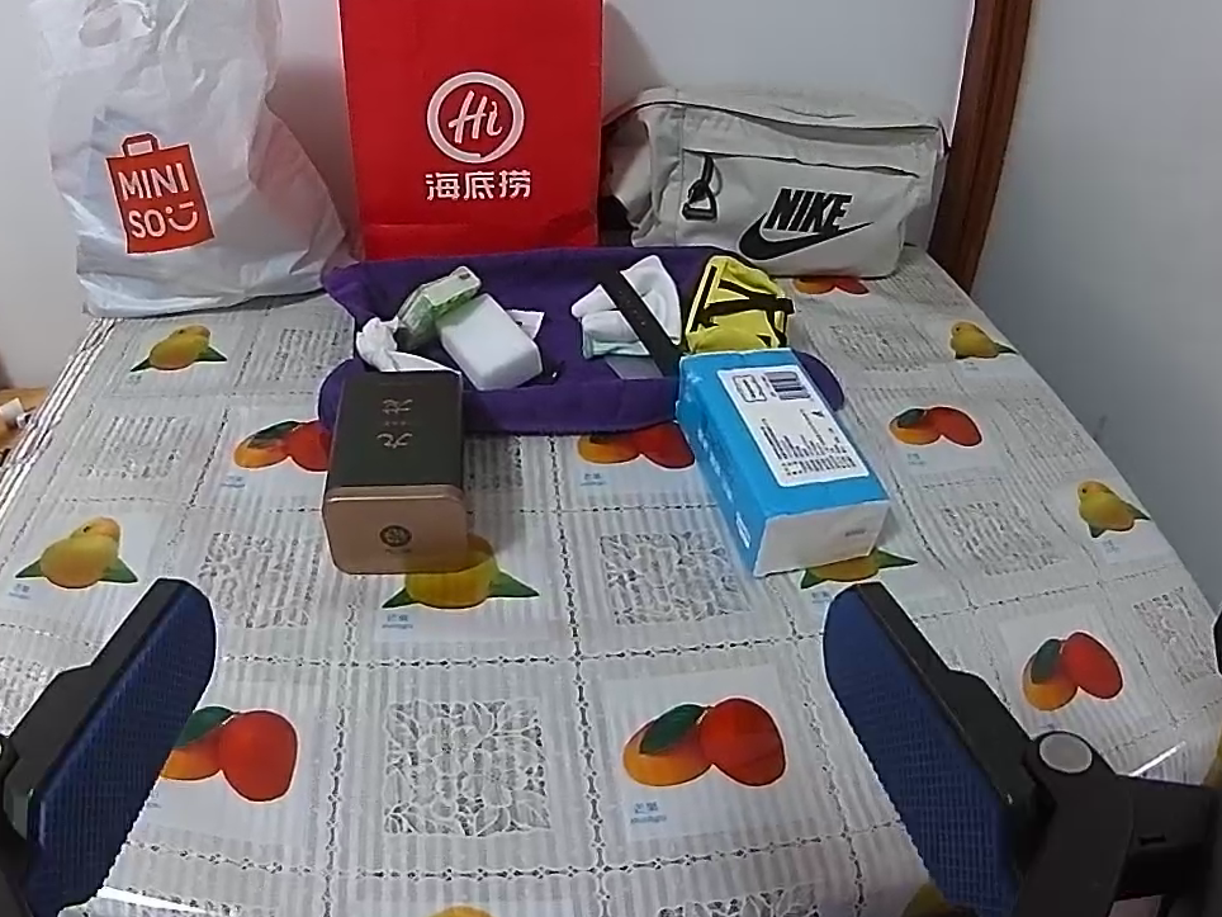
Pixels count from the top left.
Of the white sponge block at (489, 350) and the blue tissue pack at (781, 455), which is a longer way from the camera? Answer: The white sponge block.
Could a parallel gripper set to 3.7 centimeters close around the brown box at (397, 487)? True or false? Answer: False.
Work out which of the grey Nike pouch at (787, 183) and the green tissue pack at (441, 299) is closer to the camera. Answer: The green tissue pack.
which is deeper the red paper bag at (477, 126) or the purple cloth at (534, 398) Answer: The red paper bag.
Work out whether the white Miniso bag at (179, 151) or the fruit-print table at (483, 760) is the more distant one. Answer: The white Miniso bag.
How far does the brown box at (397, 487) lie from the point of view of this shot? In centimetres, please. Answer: 42.5 centimeters.
